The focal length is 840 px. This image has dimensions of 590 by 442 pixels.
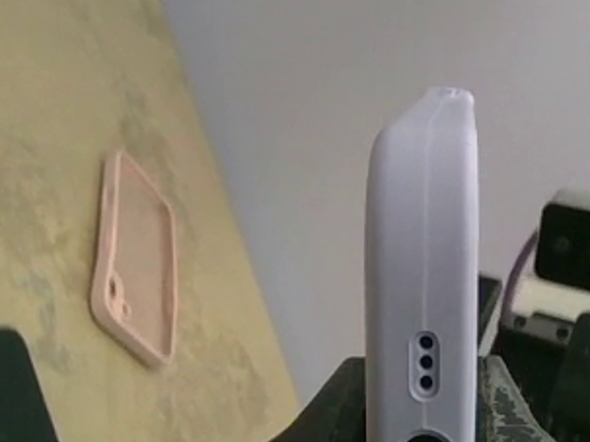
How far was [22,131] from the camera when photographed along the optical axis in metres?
0.545

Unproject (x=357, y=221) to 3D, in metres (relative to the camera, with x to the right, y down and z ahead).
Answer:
(0.064, 0.000, 0.835)

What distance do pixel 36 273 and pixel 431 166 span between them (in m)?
0.434

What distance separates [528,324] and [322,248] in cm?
48.4

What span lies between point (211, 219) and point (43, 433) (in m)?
0.359

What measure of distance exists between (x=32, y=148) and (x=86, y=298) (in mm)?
96

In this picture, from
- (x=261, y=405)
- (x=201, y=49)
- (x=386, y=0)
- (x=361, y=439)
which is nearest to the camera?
(x=361, y=439)

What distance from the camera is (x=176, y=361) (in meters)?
0.607

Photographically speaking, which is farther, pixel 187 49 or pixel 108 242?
pixel 187 49

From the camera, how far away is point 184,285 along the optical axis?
668mm

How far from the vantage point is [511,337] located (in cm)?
36.5

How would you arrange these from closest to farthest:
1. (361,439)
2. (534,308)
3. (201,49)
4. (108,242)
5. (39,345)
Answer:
1. (361,439)
2. (534,308)
3. (39,345)
4. (108,242)
5. (201,49)

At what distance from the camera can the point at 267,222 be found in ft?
2.826

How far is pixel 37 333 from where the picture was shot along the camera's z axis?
478 millimetres

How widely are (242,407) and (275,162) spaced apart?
0.280 meters

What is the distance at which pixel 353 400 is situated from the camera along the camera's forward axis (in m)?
0.115

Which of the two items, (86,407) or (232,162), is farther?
(232,162)

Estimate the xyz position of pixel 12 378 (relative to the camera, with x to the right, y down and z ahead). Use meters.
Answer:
(-0.130, 0.075, 0.431)

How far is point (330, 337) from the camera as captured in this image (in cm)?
83.3

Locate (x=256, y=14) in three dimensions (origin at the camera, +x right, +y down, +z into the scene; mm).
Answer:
(-36, -211, 886)

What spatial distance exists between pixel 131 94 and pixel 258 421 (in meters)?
0.283

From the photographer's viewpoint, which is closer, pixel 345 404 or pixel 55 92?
pixel 345 404

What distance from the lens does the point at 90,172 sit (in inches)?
23.78
